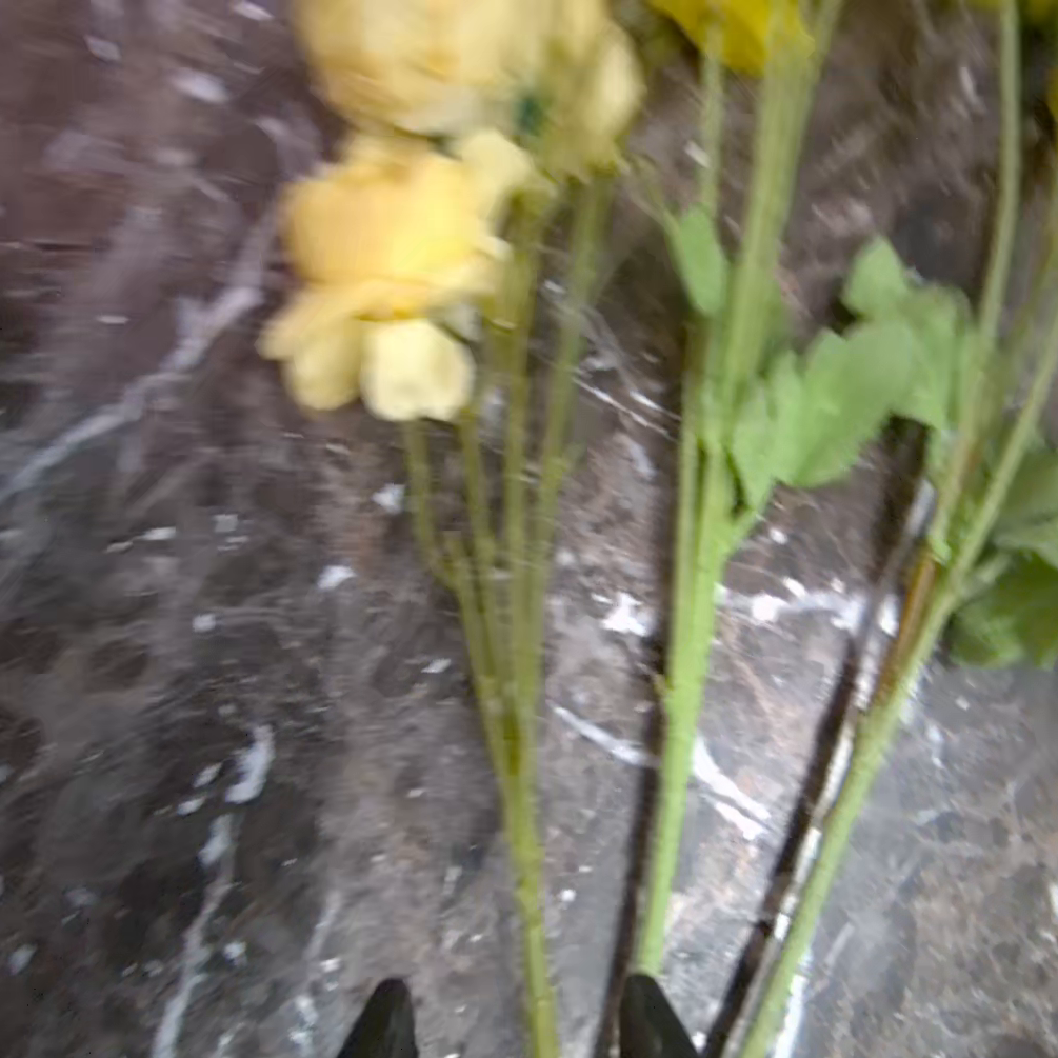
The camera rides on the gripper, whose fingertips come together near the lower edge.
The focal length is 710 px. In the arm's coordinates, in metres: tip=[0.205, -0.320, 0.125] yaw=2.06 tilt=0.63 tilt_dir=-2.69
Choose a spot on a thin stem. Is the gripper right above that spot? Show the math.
Thin stem: at (531, 831)
Spot straight below the gripper: (500, 861)
Error right in the image ≈ 0.009 m
Error up in the image ≈ 0.008 m
Image right, in the arm's axes = (cos(yaw), sin(yaw)) = (cos(2.06), sin(2.06)) = (-0.470, 0.883)
Image up, in the arm's axes = (-sin(yaw), cos(yaw)) = (-0.883, -0.470)
Move = error right × image right + error up × image up = 0.009 × (-0.470, 0.883) + 0.008 × (-0.883, -0.470) = (-0.011, 0.004) m
Target = tip + move = (0.205, -0.320) + (-0.011, 0.004) = (0.194, -0.316) m
Distance to move = √((-0.011)² + 0.004²) = 0.012 m
Lined up (within 0.02 m)? 0.012 < 0.02, so yes
